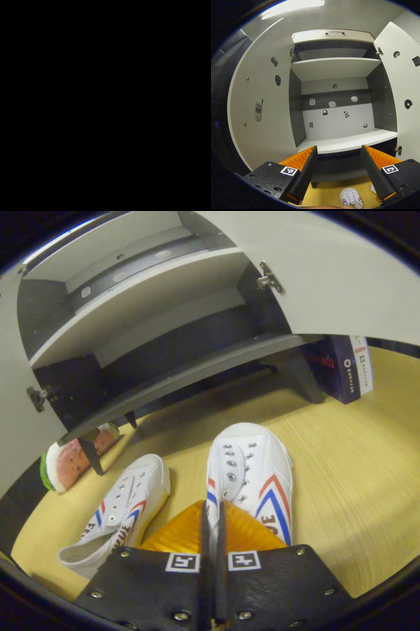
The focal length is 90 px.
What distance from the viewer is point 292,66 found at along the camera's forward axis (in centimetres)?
43.2

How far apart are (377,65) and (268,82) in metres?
0.550

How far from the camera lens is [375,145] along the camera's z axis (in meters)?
0.470

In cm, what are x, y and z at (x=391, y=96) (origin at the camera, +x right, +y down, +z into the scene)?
(34.7, -4.5, 31.8)

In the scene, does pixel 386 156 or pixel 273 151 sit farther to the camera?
pixel 273 151

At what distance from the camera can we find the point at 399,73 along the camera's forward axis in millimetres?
236

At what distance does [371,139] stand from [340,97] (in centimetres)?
36.5

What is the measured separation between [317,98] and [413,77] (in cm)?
55.1

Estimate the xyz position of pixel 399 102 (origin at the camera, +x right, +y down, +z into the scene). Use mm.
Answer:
(339, -9, 266)

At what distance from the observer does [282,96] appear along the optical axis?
304mm

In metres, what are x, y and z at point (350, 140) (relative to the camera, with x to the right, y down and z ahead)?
(0.158, 0.198, 0.391)

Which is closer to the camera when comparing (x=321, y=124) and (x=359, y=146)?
(x=359, y=146)

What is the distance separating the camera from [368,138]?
34.8 centimetres

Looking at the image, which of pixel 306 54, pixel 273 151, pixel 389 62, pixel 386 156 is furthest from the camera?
pixel 306 54

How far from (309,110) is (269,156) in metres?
0.466

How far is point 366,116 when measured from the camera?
1.839ft

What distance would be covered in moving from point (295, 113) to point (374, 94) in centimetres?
49.7

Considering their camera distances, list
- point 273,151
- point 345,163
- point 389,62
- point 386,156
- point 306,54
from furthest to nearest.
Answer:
point 306,54 → point 345,163 → point 389,62 → point 273,151 → point 386,156

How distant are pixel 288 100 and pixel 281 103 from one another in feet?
0.187

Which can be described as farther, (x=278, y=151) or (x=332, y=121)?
(x=332, y=121)

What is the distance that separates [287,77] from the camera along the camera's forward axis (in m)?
0.354

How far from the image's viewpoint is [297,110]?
1.691 ft

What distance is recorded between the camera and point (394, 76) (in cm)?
27.4
